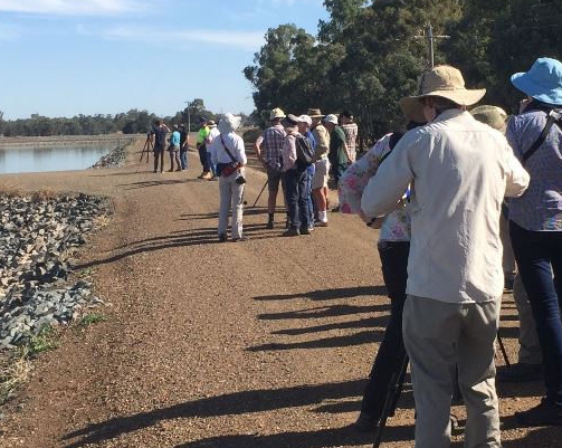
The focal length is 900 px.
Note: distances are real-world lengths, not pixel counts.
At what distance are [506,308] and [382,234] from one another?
383 centimetres

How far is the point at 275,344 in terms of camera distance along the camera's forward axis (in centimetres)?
789

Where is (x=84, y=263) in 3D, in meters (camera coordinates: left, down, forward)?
(3.20, 0.64, 14.77)

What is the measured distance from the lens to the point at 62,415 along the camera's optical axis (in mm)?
7011

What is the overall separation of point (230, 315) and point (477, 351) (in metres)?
5.49

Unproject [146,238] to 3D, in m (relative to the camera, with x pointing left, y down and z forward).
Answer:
(2.37, 0.26, 16.01)

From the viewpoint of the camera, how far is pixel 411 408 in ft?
18.6

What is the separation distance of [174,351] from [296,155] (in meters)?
5.73

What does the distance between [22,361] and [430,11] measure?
51550 mm

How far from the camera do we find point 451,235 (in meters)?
3.86

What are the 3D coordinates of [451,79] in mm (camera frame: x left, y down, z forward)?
(-793, -668, 4149)

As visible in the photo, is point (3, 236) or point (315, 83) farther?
point (315, 83)

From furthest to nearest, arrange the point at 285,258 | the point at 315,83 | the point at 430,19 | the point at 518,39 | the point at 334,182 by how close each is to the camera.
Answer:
the point at 315,83 > the point at 430,19 > the point at 518,39 > the point at 334,182 > the point at 285,258

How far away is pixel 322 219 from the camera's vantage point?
14928mm

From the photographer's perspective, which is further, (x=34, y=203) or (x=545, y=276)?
(x=34, y=203)

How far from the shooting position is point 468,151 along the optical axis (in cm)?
388

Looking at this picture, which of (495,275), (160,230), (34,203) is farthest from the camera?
(34,203)

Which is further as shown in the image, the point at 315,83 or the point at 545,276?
the point at 315,83

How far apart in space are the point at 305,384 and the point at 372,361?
2.23ft

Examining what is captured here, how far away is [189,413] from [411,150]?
3118 mm

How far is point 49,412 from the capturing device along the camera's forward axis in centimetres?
710

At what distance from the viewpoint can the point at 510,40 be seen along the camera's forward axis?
114ft

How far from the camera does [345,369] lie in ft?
22.5
